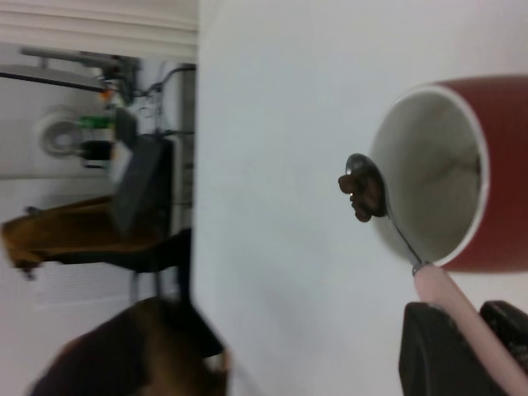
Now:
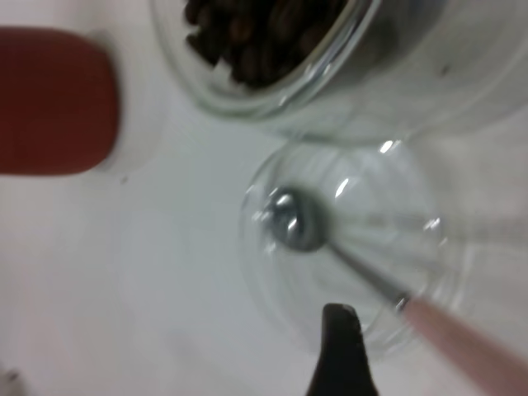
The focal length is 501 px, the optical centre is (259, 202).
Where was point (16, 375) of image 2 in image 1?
out of view
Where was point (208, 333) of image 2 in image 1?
out of view
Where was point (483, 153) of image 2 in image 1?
out of view
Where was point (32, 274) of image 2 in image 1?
[357, 344]
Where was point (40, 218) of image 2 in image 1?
[384, 285]
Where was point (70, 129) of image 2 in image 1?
out of view
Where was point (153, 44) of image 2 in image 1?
out of view
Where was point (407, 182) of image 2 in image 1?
out of view
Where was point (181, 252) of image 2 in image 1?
out of view
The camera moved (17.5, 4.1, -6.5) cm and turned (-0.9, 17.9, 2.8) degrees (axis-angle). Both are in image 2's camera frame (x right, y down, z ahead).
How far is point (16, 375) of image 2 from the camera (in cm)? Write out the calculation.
Same point in image 1: out of view, so can't triangulate
Depth by eye ≈ 56.0 cm
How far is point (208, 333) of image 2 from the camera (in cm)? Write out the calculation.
Same point in image 1: out of view, so can't triangulate
Depth by eye ≈ 28.1 cm
